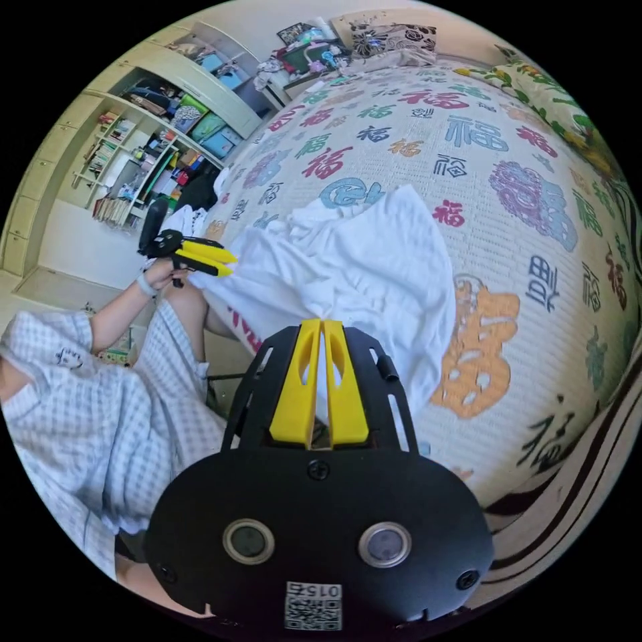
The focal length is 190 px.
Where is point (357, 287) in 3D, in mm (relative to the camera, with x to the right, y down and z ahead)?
(59, -65, 309)

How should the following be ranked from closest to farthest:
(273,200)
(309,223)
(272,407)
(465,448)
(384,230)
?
(272,407), (465,448), (384,230), (309,223), (273,200)

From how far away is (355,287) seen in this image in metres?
0.311

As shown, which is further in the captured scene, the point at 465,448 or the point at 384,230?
the point at 384,230

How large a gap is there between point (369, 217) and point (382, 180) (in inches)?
3.88

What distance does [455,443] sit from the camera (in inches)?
7.87

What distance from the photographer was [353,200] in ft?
1.097

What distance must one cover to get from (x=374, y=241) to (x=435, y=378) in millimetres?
244

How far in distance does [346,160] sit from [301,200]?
6.06 inches

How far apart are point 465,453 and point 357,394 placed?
0.280 meters

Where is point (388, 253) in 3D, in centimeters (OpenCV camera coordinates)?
(11.0, -12.2, 29.2)

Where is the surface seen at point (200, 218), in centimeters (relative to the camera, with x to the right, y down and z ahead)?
(-59.2, -52.2, 72.0)

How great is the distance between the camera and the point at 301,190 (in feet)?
1.346

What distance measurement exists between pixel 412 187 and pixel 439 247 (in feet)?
0.467

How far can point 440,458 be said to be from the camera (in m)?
0.205

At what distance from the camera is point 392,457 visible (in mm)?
47

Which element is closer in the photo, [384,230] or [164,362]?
[384,230]

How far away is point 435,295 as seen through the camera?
0.248 m

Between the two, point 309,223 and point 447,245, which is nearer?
point 447,245

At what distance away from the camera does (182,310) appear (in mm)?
559

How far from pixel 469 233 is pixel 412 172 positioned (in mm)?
177

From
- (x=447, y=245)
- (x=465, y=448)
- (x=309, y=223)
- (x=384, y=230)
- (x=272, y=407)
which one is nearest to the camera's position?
(x=272, y=407)

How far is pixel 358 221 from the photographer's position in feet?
1.062
